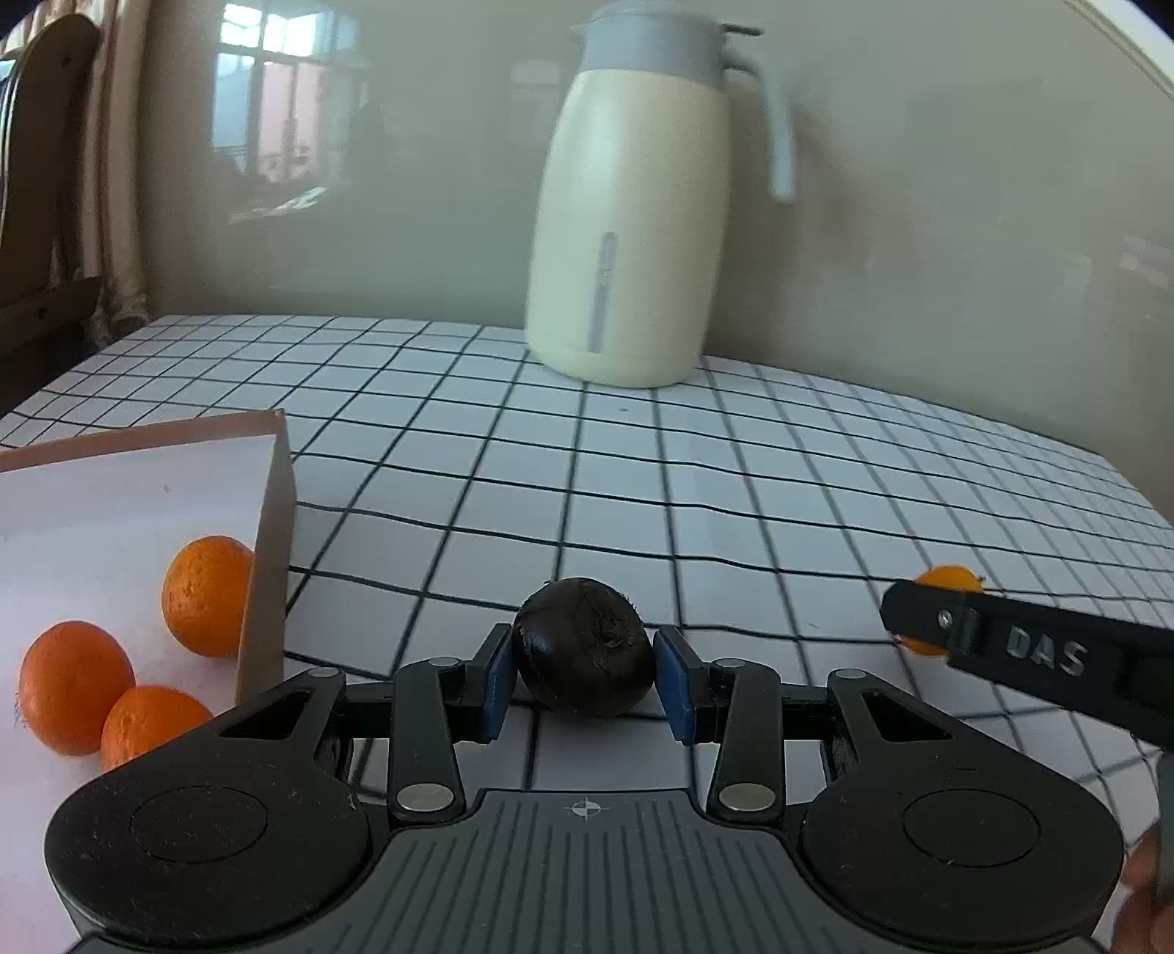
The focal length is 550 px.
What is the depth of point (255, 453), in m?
0.20
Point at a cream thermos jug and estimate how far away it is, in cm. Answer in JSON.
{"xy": [633, 200], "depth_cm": 30.0}
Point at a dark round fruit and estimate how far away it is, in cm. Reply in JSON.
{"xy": [580, 641], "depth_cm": 13.5}
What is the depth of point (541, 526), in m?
0.24
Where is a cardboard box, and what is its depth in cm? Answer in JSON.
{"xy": [128, 494], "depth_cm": 18.2}
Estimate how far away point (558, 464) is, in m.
0.28
